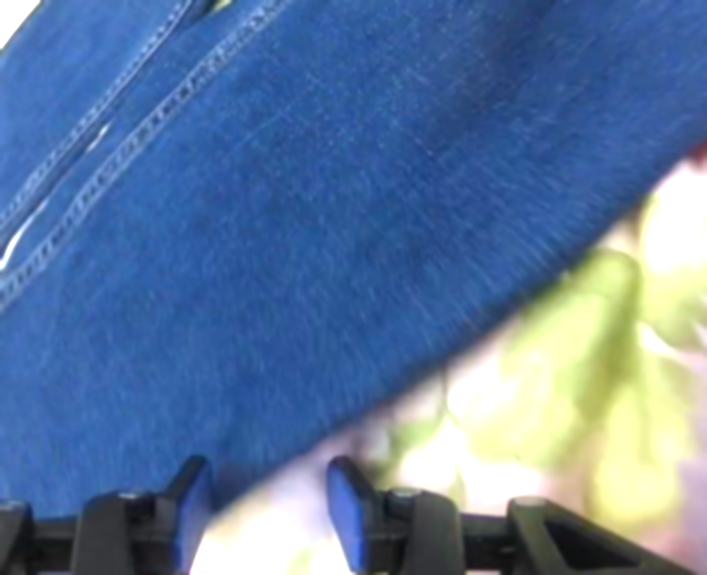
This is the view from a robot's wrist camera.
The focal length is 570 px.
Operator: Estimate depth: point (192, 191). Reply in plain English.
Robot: It's 7.3 inches away.
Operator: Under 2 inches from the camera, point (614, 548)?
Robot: no
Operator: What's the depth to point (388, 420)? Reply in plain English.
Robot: Its depth is about 5.6 inches.
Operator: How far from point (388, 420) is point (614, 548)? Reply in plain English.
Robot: ~2.9 inches
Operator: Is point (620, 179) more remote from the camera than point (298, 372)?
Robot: no
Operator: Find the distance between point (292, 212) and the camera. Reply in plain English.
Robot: 6.5 inches from the camera.
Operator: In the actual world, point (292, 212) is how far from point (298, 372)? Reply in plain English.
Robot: Best guess: 1.9 inches.
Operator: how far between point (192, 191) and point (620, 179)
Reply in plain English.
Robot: About 5.2 inches, straight-line.
